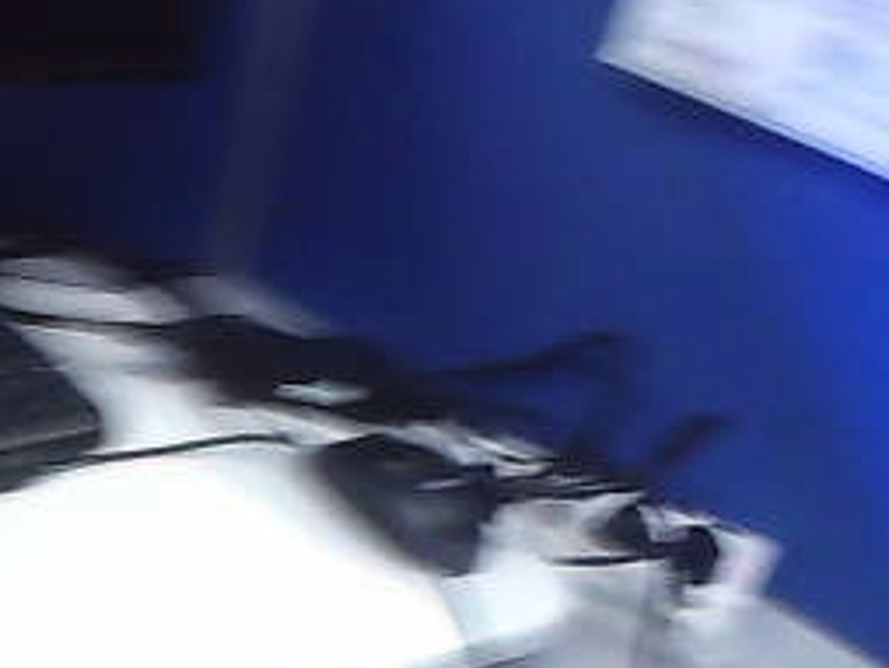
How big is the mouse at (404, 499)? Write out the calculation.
Real size: about 8.5 cm
Endpoints: (315, 466), (479, 527)
Size in the image = sqrt((479 - 315)^2 + (527 - 466)^2) = 175 px
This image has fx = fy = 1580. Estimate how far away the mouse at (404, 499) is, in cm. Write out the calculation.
Distance from the camera = focal length * real size / size in the image = 1580 * 8.5 / 175 = 76.7 cm
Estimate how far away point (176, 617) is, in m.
0.652
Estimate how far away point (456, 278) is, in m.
1.023
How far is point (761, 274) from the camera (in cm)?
87.8
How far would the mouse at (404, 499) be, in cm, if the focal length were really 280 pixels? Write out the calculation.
Distance from the camera = focal length * real size / size in the image = 280 * 8.5 / 175 = 13.6 cm
